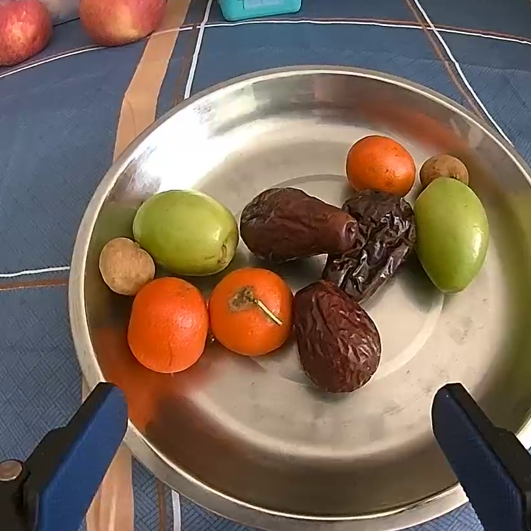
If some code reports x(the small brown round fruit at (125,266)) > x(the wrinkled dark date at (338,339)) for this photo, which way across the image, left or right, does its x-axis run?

left

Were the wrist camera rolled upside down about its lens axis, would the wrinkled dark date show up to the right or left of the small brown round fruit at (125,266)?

left

